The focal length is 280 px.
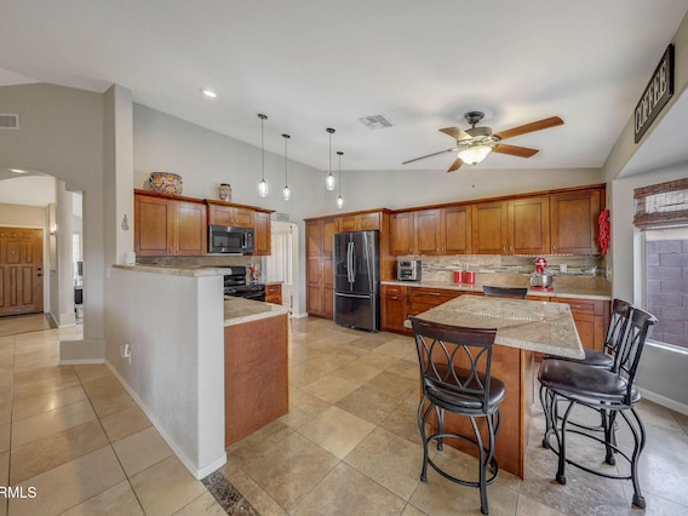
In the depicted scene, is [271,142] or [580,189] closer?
[580,189]

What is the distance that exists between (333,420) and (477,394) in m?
1.29

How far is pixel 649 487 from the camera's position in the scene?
66.7 inches

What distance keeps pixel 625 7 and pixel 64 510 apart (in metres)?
4.06

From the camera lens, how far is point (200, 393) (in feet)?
5.55

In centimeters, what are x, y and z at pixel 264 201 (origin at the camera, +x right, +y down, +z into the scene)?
(-157, -110, 546)

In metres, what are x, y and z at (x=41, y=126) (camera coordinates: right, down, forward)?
(-3.65, -1.58, 3.28)

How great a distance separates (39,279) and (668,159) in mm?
10979

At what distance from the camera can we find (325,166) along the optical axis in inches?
237

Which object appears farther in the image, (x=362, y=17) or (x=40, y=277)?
(x=40, y=277)

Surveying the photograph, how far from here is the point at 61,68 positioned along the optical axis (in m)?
2.97

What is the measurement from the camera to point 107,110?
11.2ft

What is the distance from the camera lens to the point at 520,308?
2.44 m

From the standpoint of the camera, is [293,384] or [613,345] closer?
[613,345]

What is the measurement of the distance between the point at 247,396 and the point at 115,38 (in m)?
3.32

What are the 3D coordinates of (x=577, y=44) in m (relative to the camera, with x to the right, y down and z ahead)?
(1.51, -1.39, 1.88)

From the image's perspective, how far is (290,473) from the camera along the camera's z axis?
175cm

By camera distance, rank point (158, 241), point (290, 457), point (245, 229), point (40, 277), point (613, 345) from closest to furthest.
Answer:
point (290, 457) → point (613, 345) → point (158, 241) → point (245, 229) → point (40, 277)

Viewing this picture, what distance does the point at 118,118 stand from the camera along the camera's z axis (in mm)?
3264

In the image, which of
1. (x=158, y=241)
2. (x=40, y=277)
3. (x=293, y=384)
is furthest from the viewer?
(x=40, y=277)

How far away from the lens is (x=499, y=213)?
4.25 meters

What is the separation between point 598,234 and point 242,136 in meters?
5.32

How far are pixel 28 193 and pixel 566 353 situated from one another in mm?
9111
